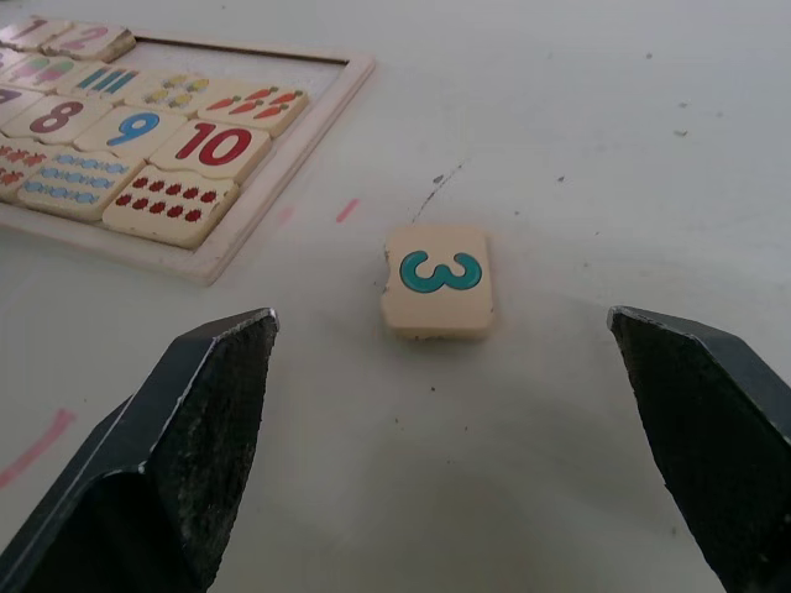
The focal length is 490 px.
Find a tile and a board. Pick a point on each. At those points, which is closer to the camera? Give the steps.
Tile: pixel (438, 293), depth ≈ 12.1 cm
Board: pixel (116, 85), depth ≈ 19.9 cm
Depths: 12.1 < 19.9
Closer: tile
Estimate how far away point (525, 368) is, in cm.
11.1
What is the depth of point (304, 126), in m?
0.174
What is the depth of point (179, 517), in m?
0.060
